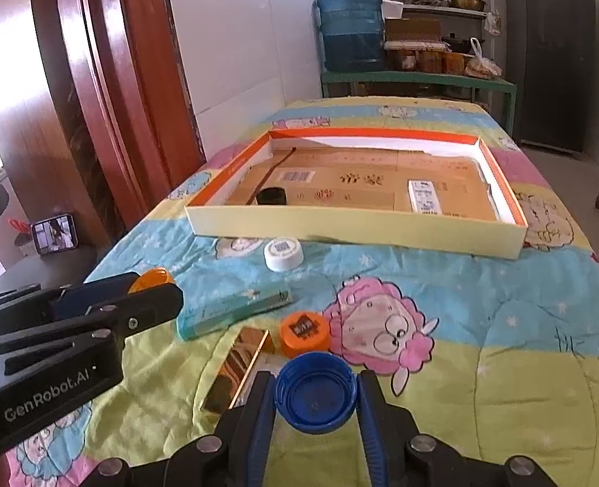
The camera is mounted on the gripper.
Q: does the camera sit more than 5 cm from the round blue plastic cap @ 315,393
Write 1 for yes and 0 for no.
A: 1
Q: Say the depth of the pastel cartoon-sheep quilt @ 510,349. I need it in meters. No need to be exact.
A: Approximately 0.17 m.
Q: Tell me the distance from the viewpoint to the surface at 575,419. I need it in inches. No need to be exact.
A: Close to 5 in.
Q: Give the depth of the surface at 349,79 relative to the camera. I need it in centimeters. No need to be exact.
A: 125 cm or so.
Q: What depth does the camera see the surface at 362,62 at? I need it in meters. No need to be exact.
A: The depth is 1.23 m.
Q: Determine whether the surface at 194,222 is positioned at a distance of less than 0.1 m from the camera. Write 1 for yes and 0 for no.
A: 0
